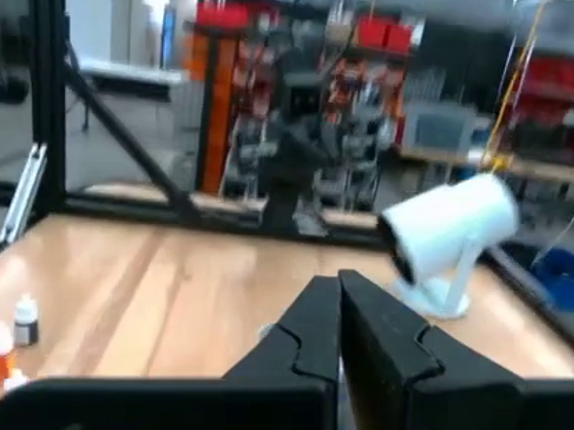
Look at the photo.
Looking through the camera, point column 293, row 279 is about 2.0 ft away.
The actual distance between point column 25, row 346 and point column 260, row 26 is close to 7.0 ft.
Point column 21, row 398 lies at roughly 0.1 ft from the camera.
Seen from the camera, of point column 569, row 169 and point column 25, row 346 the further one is point column 569, row 169.
